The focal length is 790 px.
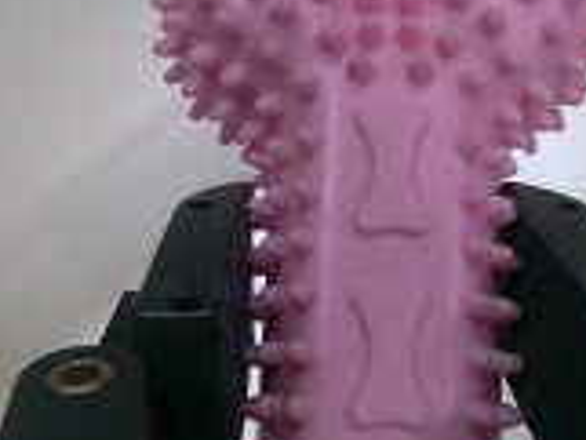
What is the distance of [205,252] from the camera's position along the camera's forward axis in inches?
3.36

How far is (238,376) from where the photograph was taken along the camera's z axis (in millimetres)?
83

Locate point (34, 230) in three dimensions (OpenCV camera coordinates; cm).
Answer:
(-7.8, 0.3, 23.7)

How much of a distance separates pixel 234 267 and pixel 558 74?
0.044 metres

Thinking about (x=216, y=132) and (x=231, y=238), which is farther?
(x=216, y=132)

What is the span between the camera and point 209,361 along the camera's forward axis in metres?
0.075

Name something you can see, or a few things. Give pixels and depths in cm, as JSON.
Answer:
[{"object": "pink spiky bone-shaped chew toy", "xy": [383, 220], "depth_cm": 8.4}]

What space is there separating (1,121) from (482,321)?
15.6 cm

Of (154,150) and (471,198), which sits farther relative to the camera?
(154,150)

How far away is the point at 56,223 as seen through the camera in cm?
24.1

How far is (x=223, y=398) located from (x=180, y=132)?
0.185m

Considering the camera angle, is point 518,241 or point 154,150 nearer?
point 518,241

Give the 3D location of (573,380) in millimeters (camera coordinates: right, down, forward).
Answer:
(28, 16, 78)

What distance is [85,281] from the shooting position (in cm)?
24.1

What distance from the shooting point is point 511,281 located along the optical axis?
3.63 inches

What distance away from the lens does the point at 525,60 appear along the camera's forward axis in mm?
91

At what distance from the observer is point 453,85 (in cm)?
8.9

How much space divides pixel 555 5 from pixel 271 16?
0.033m
